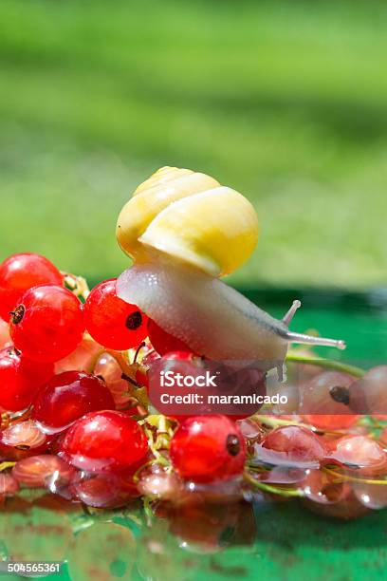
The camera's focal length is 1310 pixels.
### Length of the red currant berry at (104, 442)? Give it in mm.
11

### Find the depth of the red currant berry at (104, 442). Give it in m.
0.163

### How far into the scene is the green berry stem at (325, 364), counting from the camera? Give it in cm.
19.1

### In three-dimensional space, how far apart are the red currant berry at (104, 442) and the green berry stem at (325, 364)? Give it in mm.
42

